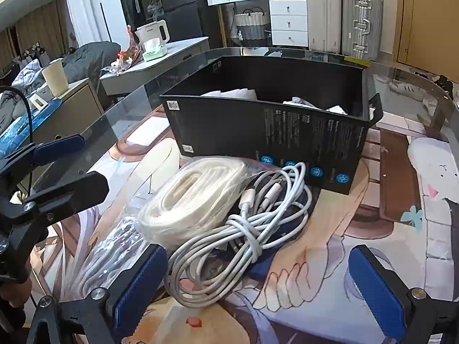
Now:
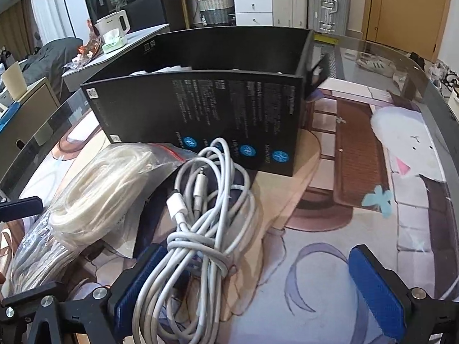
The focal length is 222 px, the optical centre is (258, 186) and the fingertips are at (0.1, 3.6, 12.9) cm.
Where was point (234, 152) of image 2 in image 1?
[305, 172]
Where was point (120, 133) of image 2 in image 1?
[195, 144]
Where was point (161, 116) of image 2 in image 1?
[242, 135]
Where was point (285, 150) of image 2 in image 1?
[346, 173]
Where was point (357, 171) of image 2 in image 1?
[396, 193]
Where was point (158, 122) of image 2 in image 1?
[238, 140]
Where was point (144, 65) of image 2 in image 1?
[216, 85]
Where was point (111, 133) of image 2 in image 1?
[183, 143]
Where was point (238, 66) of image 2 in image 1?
[297, 95]
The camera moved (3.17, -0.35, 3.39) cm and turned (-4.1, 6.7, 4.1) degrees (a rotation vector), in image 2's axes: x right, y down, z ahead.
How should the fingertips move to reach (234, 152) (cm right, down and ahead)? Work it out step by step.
Match in image 1: (305, 172)
Lens distortion: small
Corrected for the turn = (305, 172) rotated by (4.1, -6.7, -4.1) degrees = (277, 154)
Shift in x = 277 - 234 = 43 px
Pixels from centre = 277 - 258 = 19 px
Depth = (focal length * move right - pixels from centre * move ahead) / shift = (222 * 3.17 - 19 * 3.39) / 43 = (703.74 - 64.41) / 43 = 639.33 / 43 = 14.9 cm
Right of the camera = (x - centre x) * depth / focal length = (234 - 258) * 14.9 / 222 = -1.6 cm
Down from the camera = (y - centre y) * depth / focal length = (152 - 186) * 14.9 / 222 = -2.3 cm
From the fingertips = (right, down, depth) - fingertips = (-1.6, -2.3, 14.9) - (0.1, 3.6, 12.9) = (-1.7, -5.9, 2.0) cm
Between the fingers? no
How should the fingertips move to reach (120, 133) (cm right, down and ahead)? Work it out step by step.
Match in image 1: (195, 144)
Lens distortion: too large to triangulate
Depth ≈ 16.2 cm
Right of the camera ≈ -12.1 cm
Down from the camera ≈ -4.6 cm
From the fingertips = (right, down, depth) - fingertips = (-12.1, -4.6, 16.2) - (0.1, 3.6, 12.9) = (-12.2, -8.2, 3.3) cm
Between the fingers? no
